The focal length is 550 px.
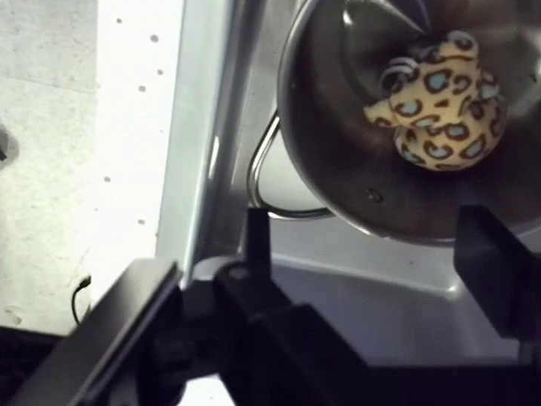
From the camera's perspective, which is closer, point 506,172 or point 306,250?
point 506,172

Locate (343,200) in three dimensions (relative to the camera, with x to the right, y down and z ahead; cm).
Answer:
(3.0, -0.1, 22.7)

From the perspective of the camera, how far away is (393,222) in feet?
0.761

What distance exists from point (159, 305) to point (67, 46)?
1028 mm

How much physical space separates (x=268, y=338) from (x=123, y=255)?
0.534 feet

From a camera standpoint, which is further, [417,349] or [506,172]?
[417,349]

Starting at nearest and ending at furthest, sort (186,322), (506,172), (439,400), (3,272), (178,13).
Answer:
(439,400) < (186,322) < (178,13) < (506,172) < (3,272)

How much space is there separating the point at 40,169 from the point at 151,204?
107.4cm

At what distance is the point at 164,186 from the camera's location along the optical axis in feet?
0.716

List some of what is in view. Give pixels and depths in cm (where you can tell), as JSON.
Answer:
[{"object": "cheetah doll", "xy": [446, 111]}, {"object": "shiny silver pot", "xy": [354, 156], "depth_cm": 23.5}]

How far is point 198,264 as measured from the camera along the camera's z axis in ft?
0.819

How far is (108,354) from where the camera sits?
0.097 meters

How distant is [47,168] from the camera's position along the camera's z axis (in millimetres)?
1195

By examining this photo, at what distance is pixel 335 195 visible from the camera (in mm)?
225

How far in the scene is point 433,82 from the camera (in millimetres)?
205

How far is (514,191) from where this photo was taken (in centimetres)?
22.0

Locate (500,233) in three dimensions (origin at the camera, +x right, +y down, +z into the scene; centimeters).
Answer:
(6.1, 0.8, 14.6)

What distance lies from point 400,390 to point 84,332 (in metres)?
0.058
